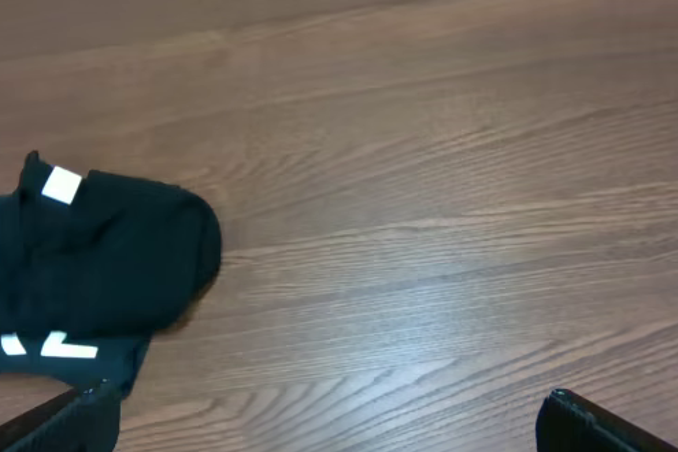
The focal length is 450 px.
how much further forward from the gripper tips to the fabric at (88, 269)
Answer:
Approx. 31.5 centimetres.
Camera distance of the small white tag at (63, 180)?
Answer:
Approx. 43.8 centimetres.
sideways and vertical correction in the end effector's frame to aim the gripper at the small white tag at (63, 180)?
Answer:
26.6 centimetres left, 6.0 centimetres down.
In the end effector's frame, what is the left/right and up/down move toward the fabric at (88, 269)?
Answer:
24.3 centimetres left, 14.1 centimetres down.
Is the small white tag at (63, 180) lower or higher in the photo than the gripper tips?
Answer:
Higher.
